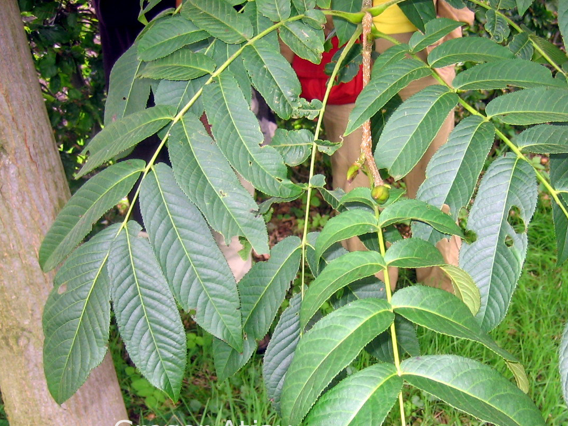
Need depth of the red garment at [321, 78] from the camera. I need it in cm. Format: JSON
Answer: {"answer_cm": 187}
